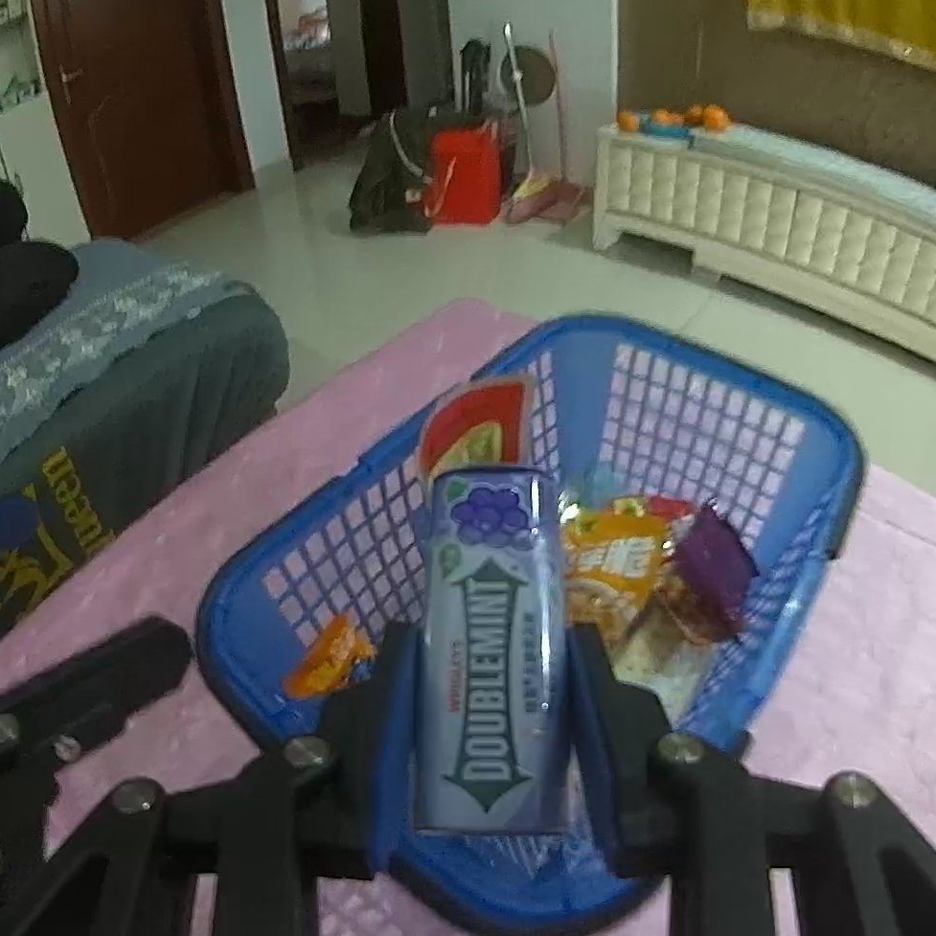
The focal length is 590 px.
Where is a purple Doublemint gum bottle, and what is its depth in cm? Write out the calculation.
Location: (494, 650)
Edge pixels: (422, 646), (566, 651)
Apparent size = sqrt((566 - 422)**2 + (651 - 646)**2) = 144 px
True size ~ 2.7 cm
Distance = focal length * true size / apparent size = 590 * 2.7 / 144 = 11.1 cm
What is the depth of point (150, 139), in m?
1.93
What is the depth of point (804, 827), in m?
0.06
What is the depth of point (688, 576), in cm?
26.3
